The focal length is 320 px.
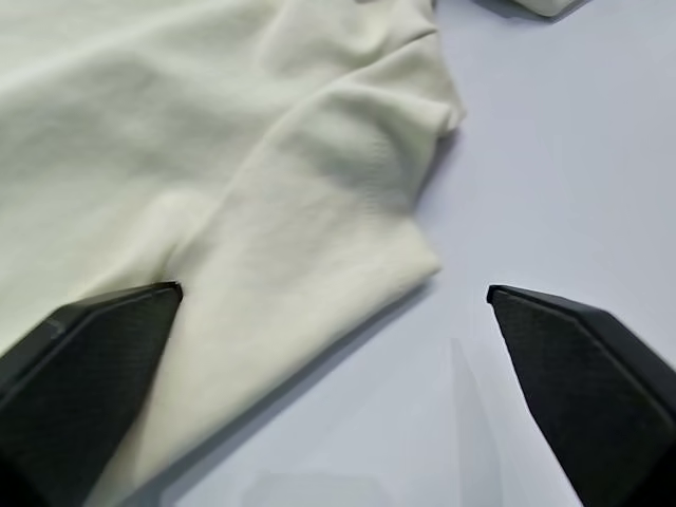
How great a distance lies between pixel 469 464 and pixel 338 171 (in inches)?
4.67

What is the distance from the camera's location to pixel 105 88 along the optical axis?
0.10 m

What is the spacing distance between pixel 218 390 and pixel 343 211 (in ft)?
0.23

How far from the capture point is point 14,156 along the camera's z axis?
89 millimetres

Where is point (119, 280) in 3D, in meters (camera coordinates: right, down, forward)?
(-0.062, 0.003, 0.090)

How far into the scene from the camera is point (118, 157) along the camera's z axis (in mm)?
98

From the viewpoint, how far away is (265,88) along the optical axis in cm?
11.7

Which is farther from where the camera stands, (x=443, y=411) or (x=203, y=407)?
(x=443, y=411)

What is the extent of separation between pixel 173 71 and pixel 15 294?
0.08m

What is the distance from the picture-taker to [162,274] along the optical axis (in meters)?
0.10

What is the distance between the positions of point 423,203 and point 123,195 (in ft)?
0.38

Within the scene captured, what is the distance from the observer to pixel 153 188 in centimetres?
10.1

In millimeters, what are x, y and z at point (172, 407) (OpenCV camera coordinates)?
(-45, 37, 86)

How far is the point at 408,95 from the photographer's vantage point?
13.4cm

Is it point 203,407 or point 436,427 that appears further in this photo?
point 436,427

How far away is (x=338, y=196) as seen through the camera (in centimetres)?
11.6

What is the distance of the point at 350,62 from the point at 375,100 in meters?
0.03

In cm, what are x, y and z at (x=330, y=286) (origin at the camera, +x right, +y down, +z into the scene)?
(-0.3, 0.5, 10.7)

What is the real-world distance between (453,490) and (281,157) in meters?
0.13

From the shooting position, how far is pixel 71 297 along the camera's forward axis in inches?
3.52
